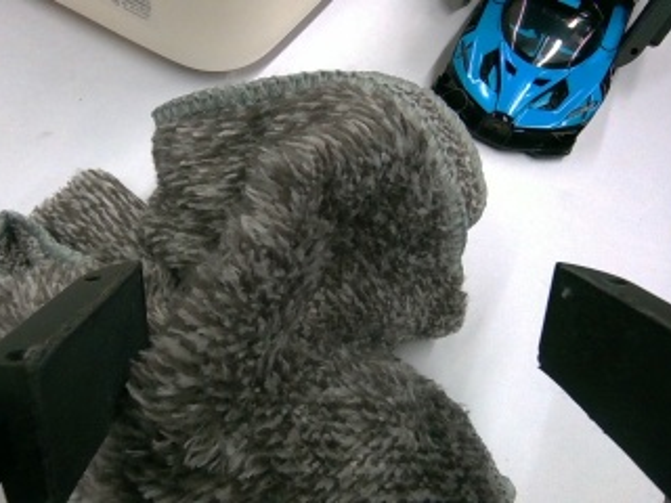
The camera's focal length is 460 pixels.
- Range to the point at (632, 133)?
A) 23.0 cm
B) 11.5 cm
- A
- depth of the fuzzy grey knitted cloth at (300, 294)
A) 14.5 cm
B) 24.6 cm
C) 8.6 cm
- C
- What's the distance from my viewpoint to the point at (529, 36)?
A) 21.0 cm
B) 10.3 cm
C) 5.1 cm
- A
